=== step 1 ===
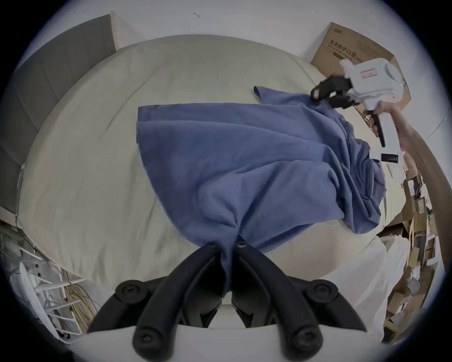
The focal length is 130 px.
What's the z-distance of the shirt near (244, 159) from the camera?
It's roughly 5.7 inches from the lens.
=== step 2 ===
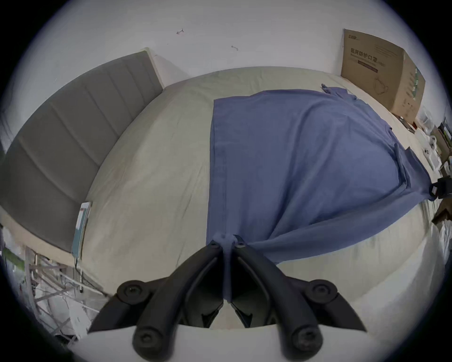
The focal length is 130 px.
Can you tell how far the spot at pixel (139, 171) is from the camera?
Looks like 10.4 inches.
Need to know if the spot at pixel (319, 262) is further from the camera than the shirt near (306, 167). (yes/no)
no
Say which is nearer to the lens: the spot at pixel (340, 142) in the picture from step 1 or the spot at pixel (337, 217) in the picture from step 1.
Pretty sure it's the spot at pixel (337, 217) in the picture from step 1.
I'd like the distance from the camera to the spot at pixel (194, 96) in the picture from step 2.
The spot at pixel (194, 96) in the picture from step 2 sits about 18.1 inches away.
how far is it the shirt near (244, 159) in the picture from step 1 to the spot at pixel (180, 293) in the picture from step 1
~5.1 inches
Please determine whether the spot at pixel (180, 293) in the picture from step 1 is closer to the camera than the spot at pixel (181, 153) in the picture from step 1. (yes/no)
yes
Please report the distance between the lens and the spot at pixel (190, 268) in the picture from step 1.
It's roughly 2.4 inches from the lens.
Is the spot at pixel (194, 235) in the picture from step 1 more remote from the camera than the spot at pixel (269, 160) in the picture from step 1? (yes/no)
no
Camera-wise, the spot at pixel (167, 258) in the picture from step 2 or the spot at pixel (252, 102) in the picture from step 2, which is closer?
The spot at pixel (167, 258) in the picture from step 2 is the nearer one.
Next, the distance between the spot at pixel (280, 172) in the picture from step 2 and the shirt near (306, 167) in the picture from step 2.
Roughly 1.8 inches in a straight line.
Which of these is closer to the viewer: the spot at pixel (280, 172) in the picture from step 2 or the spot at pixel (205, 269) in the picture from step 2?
The spot at pixel (205, 269) in the picture from step 2 is closer.
